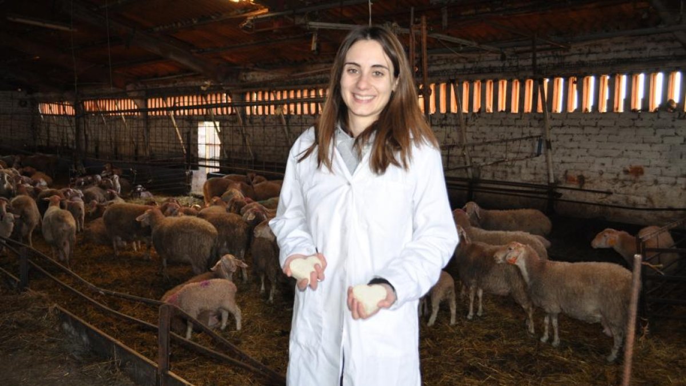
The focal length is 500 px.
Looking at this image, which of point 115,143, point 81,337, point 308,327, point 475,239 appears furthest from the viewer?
point 115,143

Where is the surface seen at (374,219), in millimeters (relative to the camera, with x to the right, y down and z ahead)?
(115, 97, 1796)

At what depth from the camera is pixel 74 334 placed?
4766mm

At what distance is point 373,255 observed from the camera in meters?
1.81

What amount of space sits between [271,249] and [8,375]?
297cm

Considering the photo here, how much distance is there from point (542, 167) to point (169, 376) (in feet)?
29.3

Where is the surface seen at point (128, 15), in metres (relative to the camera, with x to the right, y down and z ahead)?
(-6.66, -5.51, 15.38)

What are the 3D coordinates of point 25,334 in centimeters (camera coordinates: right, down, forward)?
(-307, 137, 480)

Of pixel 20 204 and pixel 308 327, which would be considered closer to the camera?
pixel 308 327

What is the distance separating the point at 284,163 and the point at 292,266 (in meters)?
13.7

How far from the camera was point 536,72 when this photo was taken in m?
9.67

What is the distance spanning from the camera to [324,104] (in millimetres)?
2027

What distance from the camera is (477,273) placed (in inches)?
228

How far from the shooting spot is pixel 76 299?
6.04 metres

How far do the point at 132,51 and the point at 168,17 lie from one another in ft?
15.8

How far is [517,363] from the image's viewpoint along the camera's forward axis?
4645 millimetres

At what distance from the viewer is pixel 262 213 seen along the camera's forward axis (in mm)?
7012

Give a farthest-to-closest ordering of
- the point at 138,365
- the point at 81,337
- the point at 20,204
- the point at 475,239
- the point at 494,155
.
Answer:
the point at 494,155
the point at 20,204
the point at 475,239
the point at 81,337
the point at 138,365

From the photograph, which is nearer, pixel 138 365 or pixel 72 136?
pixel 138 365

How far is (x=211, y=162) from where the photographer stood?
17922 mm

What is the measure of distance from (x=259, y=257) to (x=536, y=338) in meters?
3.39

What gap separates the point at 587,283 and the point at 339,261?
392 cm

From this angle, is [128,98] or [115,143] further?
[115,143]
